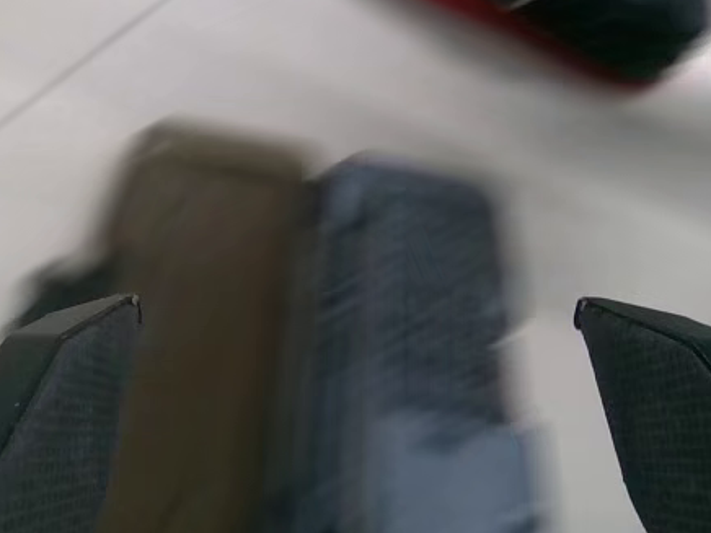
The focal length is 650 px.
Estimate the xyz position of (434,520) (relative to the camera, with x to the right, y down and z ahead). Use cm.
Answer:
(2.4, 7.7, 19.4)

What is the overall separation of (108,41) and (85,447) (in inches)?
11.97

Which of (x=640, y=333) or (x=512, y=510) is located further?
(x=512, y=510)

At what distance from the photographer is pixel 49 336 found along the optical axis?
0.072 meters

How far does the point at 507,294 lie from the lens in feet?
0.846

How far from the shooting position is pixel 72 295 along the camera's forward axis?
22.4 cm

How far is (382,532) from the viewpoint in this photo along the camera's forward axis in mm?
189

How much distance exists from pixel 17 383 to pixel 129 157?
22.5 centimetres

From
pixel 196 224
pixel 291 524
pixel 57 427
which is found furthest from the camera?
pixel 196 224

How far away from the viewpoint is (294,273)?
245 millimetres

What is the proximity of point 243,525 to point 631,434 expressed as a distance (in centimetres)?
12.8

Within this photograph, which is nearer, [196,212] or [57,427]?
[57,427]

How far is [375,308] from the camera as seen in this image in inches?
9.40

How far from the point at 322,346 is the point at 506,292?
80 millimetres

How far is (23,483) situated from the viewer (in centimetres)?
6.0

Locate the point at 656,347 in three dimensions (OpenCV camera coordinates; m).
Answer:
(0.038, 0.010, 0.084)

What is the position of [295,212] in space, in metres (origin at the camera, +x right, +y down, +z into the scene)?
(-0.025, -0.022, 0.265)

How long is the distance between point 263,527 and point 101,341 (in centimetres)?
12.1

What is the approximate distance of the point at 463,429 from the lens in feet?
0.708

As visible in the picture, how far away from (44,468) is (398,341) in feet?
0.573

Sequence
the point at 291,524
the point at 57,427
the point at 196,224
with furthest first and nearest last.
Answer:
the point at 196,224 → the point at 291,524 → the point at 57,427

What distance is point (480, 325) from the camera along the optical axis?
0.802 ft

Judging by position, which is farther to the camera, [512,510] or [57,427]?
[512,510]
